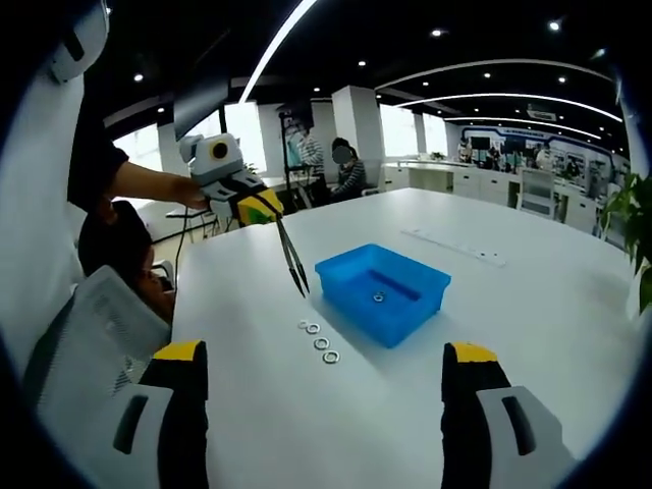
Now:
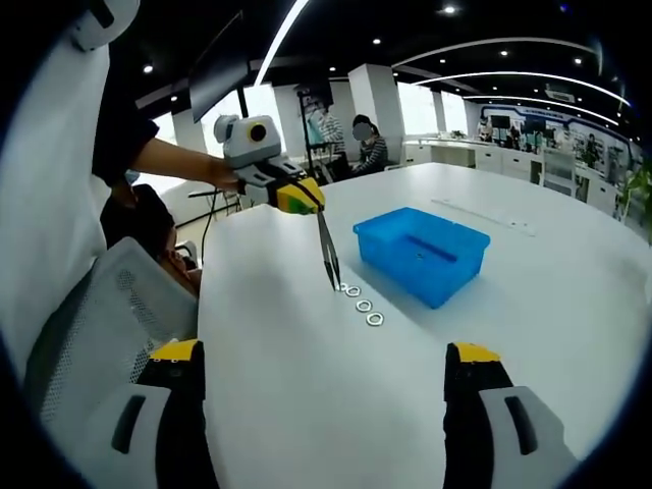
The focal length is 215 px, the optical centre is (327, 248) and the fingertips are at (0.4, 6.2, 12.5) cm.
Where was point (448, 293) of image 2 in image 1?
[405, 333]
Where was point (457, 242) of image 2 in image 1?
[419, 281]
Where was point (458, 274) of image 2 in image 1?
[417, 313]
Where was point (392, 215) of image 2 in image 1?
[355, 252]
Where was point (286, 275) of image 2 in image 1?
[252, 307]
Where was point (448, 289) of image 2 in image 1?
[405, 329]
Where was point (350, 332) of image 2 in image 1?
[307, 369]
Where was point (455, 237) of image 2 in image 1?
[417, 275]
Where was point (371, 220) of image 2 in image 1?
[333, 258]
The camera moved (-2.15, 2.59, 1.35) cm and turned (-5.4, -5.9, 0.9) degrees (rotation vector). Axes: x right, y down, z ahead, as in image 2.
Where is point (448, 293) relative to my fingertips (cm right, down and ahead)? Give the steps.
Match in image 1: (405, 333)
Lens distortion: too large to triangulate
Estimated depth ≈ 20.8 cm
Right of the camera ≈ 13.5 cm
Down from the camera ≈ 5.0 cm
From the fingertips = (right, down, depth) − fingertips = (13.5, 5.0, 20.8) − (0.4, 6.2, 12.5) = (13.1, -1.2, 8.3) cm
Is that point where the fingertips would close? no
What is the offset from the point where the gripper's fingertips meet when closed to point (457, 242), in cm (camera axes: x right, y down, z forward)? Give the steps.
Match in image 1: (419, 281)
Lens distortion: too large to triangulate
Estimated depth ≈ 26.8 cm
Right of the camera ≈ 18.7 cm
Down from the camera ≈ -0.9 cm
From the fingertips = (right, down, depth) − fingertips = (18.7, -0.9, 26.8) − (0.4, 6.2, 12.5) = (18.3, -7.1, 14.3) cm
Is that point where the fingertips would close? no
